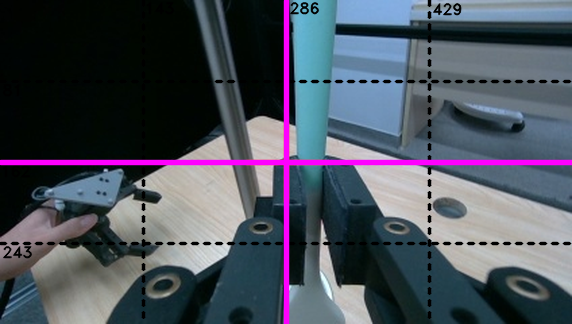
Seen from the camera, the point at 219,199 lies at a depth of 56.3 centimetres.
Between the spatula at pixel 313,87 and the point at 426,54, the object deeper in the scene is the point at 426,54.
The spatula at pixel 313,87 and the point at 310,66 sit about 0.6 centimetres from each other.
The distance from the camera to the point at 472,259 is 39.3 centimetres.
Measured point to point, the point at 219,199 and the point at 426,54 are 129.8 centimetres apart.
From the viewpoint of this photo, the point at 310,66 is 7.8 centimetres away.
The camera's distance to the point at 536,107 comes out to 120.9 centimetres.
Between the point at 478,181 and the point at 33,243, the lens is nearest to the point at 33,243.
